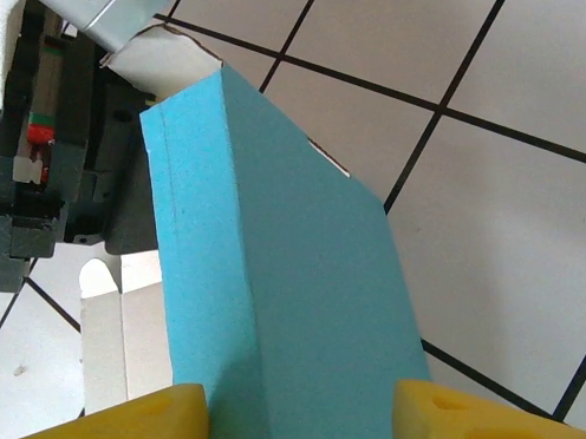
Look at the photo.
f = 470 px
Operator: From where the camera sits, does the surface at (95, 374) lie nearer than the surface at (156, 63)? Write 1 for yes and 0 for no.
Robot: 0
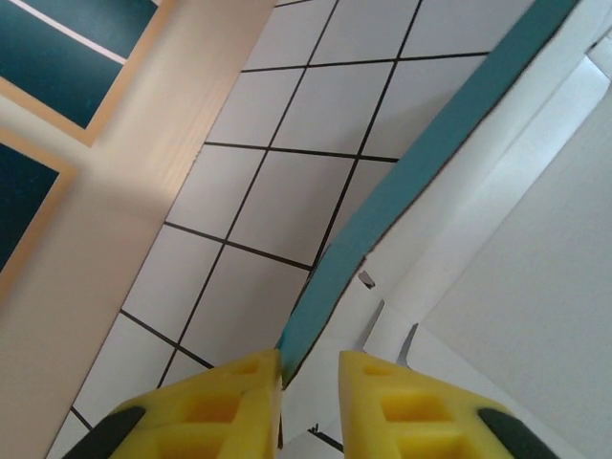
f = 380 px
Operator: From where the camera sits, does the surface at (59, 85) lie nearer than the surface at (228, 179)? Write 1 for yes and 0 for no.
Robot: 1
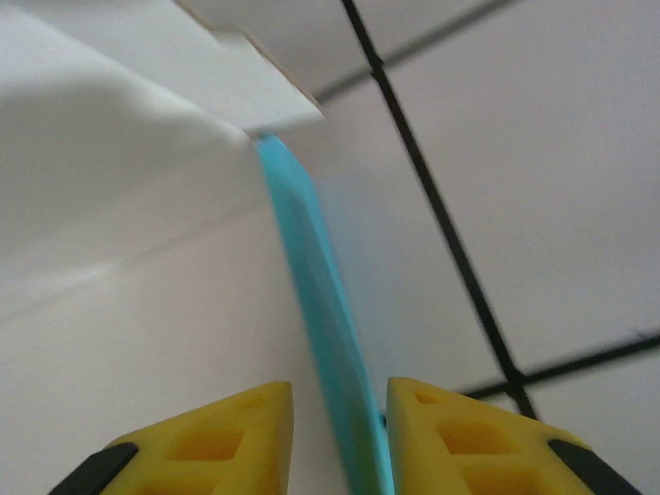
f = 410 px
Operator: From where the camera sits, does the surface at (340, 204) lie nearer than the surface at (558, 264)? Write 1 for yes and 0 for no.
Robot: 0
